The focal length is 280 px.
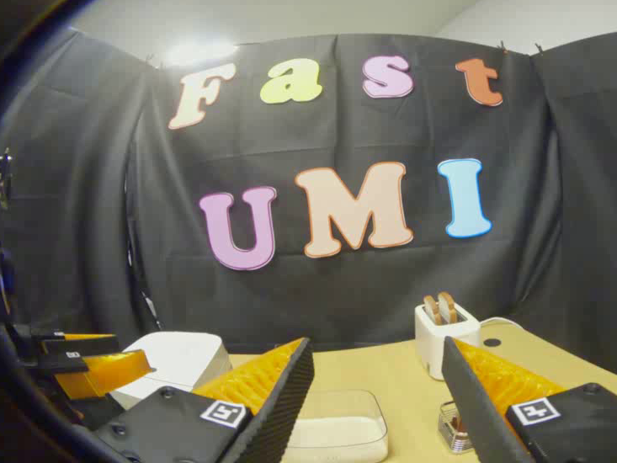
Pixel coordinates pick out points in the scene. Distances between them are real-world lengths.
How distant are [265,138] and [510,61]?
1186mm

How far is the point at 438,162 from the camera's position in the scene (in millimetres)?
803

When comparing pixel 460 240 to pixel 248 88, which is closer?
pixel 460 240

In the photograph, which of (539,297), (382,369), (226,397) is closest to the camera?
(226,397)

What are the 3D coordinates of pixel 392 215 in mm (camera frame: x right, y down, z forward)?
(265, -60, 818)

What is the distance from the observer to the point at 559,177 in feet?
2.281

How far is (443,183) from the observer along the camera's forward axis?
0.800 m

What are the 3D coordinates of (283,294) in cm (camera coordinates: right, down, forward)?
(-9.1, 23.4, 87.6)

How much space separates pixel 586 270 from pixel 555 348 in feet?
1.424

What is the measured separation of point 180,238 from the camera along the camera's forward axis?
90.8cm

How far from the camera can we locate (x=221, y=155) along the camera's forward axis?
0.887 m

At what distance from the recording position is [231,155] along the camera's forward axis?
0.881 meters

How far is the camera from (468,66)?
2.555ft

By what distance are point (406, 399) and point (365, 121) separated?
0.934 meters

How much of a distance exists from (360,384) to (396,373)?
0.101 meters

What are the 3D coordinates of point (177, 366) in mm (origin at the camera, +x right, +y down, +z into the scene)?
(-280, 285, 415)

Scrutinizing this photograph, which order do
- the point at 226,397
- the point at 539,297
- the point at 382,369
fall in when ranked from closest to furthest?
1. the point at 226,397
2. the point at 382,369
3. the point at 539,297

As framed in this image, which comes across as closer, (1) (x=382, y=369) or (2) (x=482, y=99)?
(1) (x=382, y=369)

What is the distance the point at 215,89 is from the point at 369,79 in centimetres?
59.8

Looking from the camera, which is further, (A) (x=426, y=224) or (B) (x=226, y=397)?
(A) (x=426, y=224)

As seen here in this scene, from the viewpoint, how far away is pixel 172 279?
912 mm

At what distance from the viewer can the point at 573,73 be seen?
494 millimetres

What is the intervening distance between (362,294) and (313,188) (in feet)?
1.369
